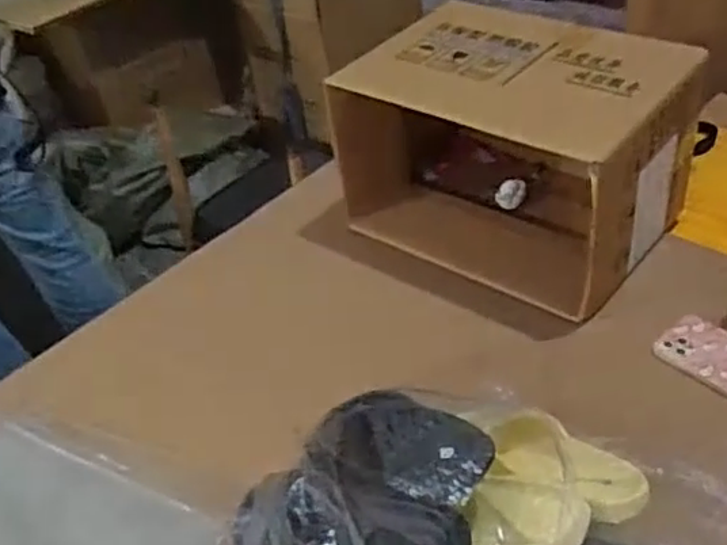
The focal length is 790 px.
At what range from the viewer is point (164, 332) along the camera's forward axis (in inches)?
44.38

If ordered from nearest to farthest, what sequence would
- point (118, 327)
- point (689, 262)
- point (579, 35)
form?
1. point (689, 262)
2. point (579, 35)
3. point (118, 327)

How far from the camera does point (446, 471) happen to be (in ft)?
2.06

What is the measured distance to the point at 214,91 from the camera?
2300 mm

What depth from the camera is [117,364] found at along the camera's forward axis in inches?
43.40

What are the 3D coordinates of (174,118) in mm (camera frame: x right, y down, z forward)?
(-503, -411, 2190)

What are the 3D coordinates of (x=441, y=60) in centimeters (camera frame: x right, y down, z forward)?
(9.6, -25.8, 96.9)

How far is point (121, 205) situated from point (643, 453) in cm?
149.2

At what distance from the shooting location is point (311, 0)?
1.96m

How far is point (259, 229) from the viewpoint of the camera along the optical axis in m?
1.15

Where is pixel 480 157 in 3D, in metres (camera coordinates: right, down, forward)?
(0.174, -0.168, 1.156)

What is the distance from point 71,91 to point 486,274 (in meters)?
1.50

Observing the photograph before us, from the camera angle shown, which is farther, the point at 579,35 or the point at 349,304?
the point at 349,304

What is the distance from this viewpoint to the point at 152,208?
216.3 cm

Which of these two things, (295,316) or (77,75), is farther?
(77,75)

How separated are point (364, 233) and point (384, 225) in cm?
3.7

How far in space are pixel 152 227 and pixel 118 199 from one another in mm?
187

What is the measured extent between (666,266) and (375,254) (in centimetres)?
40.7

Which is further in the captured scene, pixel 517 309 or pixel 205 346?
pixel 205 346

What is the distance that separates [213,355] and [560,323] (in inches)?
19.67

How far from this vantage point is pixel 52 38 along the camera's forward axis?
7.053 ft

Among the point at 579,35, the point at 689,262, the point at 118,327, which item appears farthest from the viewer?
the point at 118,327

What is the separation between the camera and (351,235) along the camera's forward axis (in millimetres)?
1132
